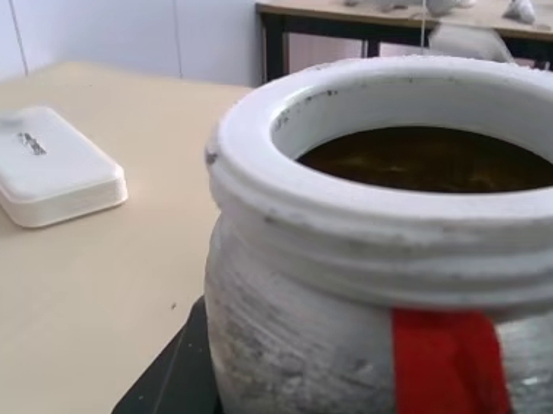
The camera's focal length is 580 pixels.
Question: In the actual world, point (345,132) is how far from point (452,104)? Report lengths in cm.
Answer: 1.3 cm

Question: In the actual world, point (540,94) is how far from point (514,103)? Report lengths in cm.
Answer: 0.3 cm

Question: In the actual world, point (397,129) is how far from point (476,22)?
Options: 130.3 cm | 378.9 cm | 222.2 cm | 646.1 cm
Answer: 130.3 cm

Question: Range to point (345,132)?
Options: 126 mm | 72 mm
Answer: 72 mm

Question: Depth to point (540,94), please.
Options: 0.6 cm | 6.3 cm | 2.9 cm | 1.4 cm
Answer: 6.3 cm

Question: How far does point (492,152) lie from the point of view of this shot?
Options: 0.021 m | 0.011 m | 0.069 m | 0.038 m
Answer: 0.069 m

